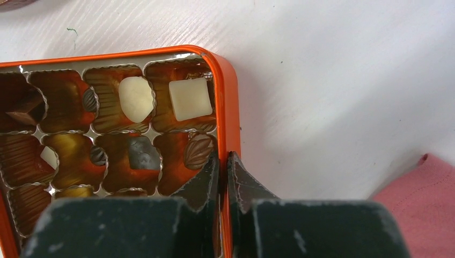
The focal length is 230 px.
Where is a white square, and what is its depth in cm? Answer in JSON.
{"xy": [188, 91], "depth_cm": 15.6}
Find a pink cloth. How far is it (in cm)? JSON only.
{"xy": [417, 197], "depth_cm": 16.4}
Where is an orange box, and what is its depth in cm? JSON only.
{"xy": [52, 75], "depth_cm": 15.7}
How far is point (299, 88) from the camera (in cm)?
16.9
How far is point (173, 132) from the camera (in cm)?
15.8
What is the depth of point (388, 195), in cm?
16.8
